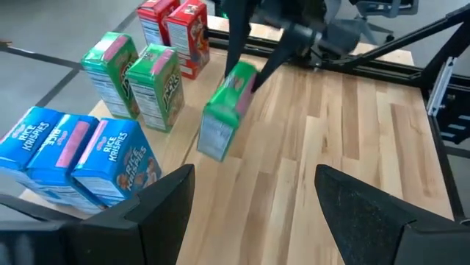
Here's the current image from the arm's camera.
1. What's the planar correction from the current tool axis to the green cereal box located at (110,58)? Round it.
left by 0.19 m, up by 0.04 m
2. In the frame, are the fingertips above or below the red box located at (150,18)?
below
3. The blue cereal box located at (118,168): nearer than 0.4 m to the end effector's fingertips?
yes
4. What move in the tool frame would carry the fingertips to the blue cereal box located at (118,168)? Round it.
left by 0.13 m, down by 0.06 m, forward by 0.11 m
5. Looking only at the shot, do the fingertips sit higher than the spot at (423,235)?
yes
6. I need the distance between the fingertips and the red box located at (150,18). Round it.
approx. 0.40 m
